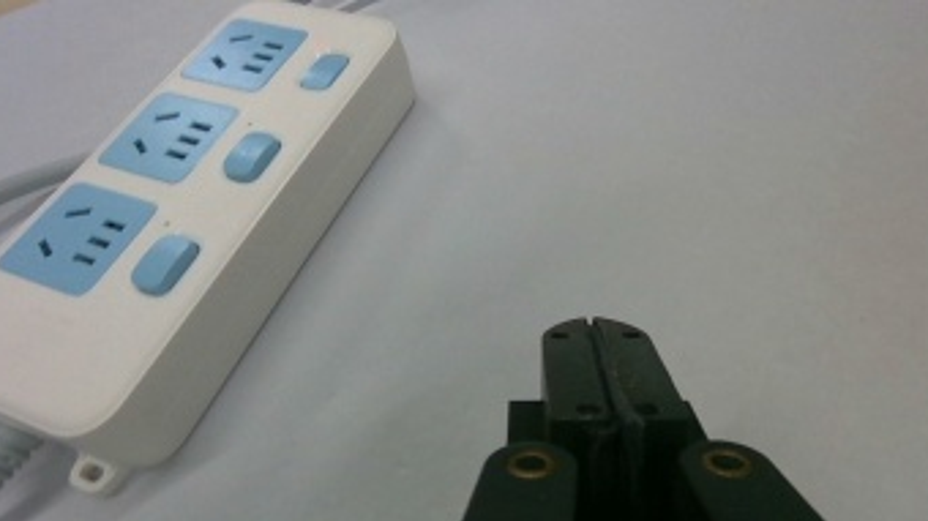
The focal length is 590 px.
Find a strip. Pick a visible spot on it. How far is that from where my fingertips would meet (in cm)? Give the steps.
Where the fingertips would meet: pixel (593, 367), depth ~ 11.4 cm
Strip: pixel (170, 205), depth ~ 17.4 cm
Ahead = object depth - fingertip depth = 17.4 - 11.4 = 6.0 cm
Right of the fingertips ~ -12.0 cm
Down from the fingertips ~ -4.3 cm
Straight-line distance = sqrt(ahead**2 + right**2 + down**2) = sqrt(6.0**2 + (-12.0)**2 + (-4.3)**2) = 14.1 cm
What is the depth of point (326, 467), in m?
0.162
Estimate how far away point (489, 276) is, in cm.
18.9
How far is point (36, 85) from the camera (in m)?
0.255
